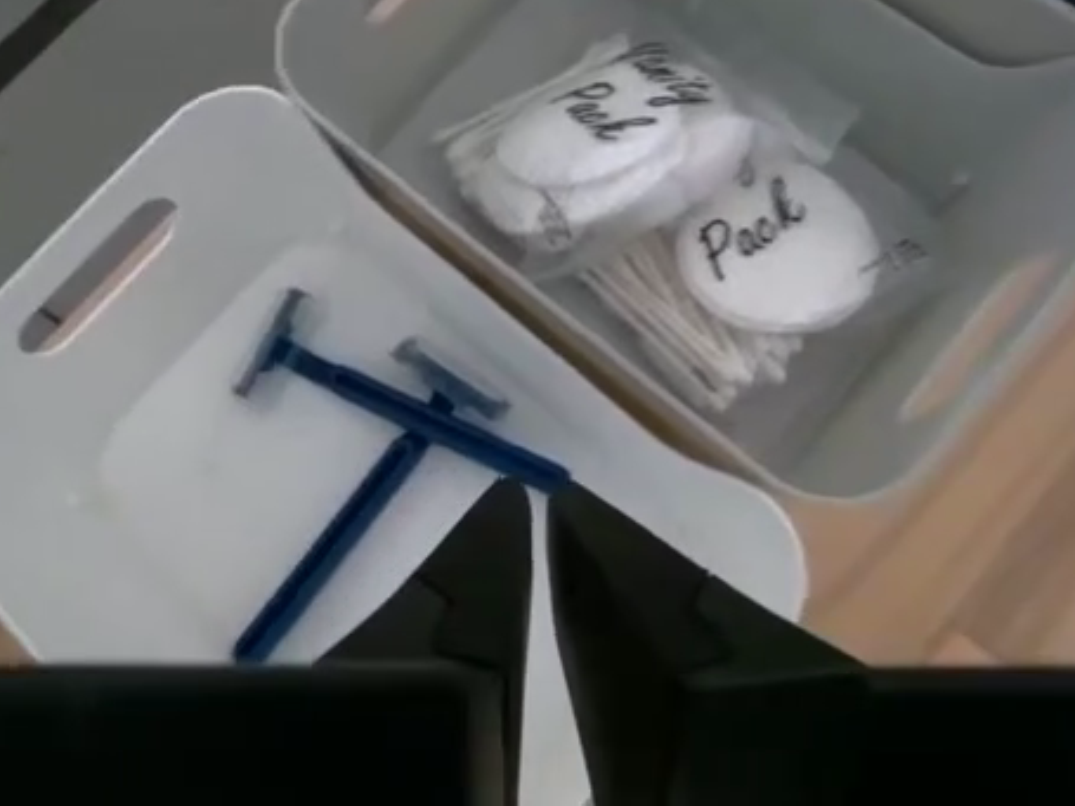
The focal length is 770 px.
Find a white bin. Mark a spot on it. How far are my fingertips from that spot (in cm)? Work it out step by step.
Where the fingertips would meet: pixel (540, 523), depth ≈ 11.0 cm
White bin: pixel (1000, 157), depth ≈ 22.3 cm
Ahead = object depth - fingertip depth = 22.3 - 11.0 = 11.3 cm
Right of the fingertips ≈ 14.6 cm
Down from the fingertips ≈ -8.7 cm
Total distance = √(ahead² + right² + down²) = √(11.3² + 14.6² + (-8.7)²) = 20.4 cm
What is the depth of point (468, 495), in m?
0.249
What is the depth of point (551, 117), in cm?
24.1
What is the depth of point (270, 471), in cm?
25.5
